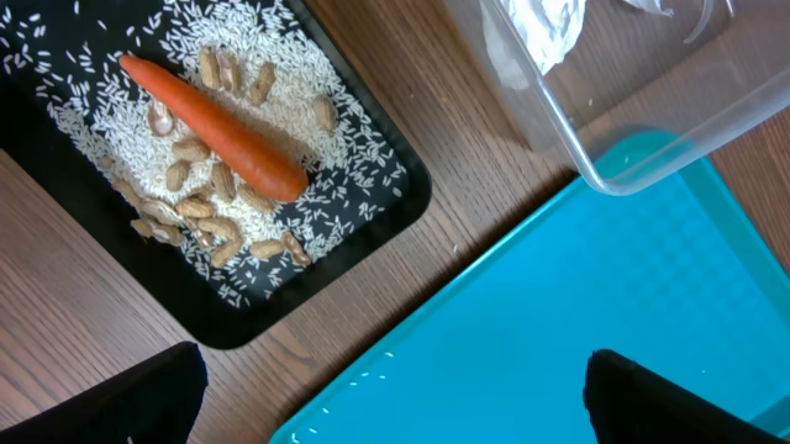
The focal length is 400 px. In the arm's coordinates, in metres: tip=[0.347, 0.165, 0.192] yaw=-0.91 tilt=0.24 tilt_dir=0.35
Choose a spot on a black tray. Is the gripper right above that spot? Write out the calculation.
Black tray: pixel (224, 326)
Where the gripper would land: (374, 208)
Error right in the image: about -0.107 m
Error up in the image: about -0.083 m
Image right, in the arm's axes = (cos(yaw), sin(yaw)) = (cos(-0.91), sin(-0.91)) = (0.614, -0.790)
Image up, in the arm's axes = (-sin(yaw), cos(yaw)) = (0.790, 0.614)
Move = error right * image right + error up * image up = -0.107 * (0.614, -0.790) + (-0.083) * (0.790, 0.614) = (-0.131, 0.034) m
Target = tip + move = (0.347, 0.165) + (-0.131, 0.034) = (0.216, 0.199) m
Length of the move = sqrt((-0.131)^2 + 0.034^2) = 0.135 m
Lined up (within 0.02 m)? 0.135 >= 0.02, so no
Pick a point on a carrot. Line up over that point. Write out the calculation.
Carrot: pixel (273, 174)
Where the gripper would land: (374, 208)
Error right in the image: about -0.063 m
Error up in the image: about 0.026 m
Image right, in the arm's axes = (cos(yaw), sin(yaw)) = (cos(-0.91), sin(-0.91)) = (0.614, -0.790)
Image up, in the arm's axes = (-sin(yaw), cos(yaw)) = (0.790, 0.614)
Move = error right * image right + error up * image up = -0.063 * (0.614, -0.790) + 0.026 * (0.790, 0.614) = (-0.018, 0.066) m
Target = tip + move = (0.347, 0.165) + (-0.018, 0.066) = (0.329, 0.231) m
Length of the move = sqrt((-0.018)^2 + 0.066^2) = 0.068 m
Already lined up (within 0.02 m)? 0.068 >= 0.02, so no
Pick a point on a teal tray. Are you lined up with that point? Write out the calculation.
Teal tray: pixel (640, 275)
Where the gripper would land: (374, 208)
Error right in the image: about 0.206 m
Error up in the image: about -0.054 m
Image right, in the arm's axes = (cos(yaw), sin(yaw)) = (cos(-0.91), sin(-0.91)) = (0.614, -0.790)
Image up, in the arm's axes = (-sin(yaw), cos(yaw)) = (0.790, 0.614)
Move = error right * image right + error up * image up = 0.206 * (0.614, -0.790) + (-0.054) * (0.790, 0.614) = (0.084, -0.196) m
Target = tip + move = (0.347, 0.165) + (0.084, -0.196) = (0.431, -0.031) m
Length of the move = sqrt(0.084^2 + (-0.196)^2) = 0.213 m
Lined up (within 0.02 m)? 0.213 >= 0.02, so no
